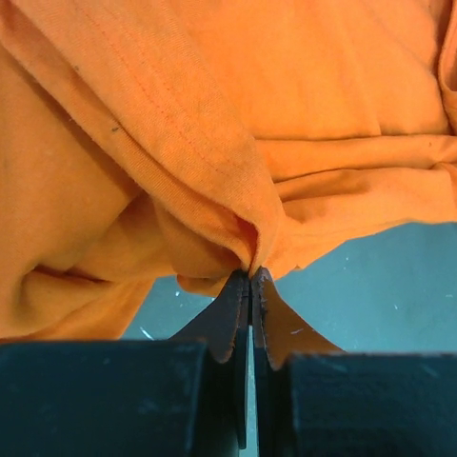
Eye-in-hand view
> is the orange fabric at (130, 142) on the gripper's right side
(Y/N)
N
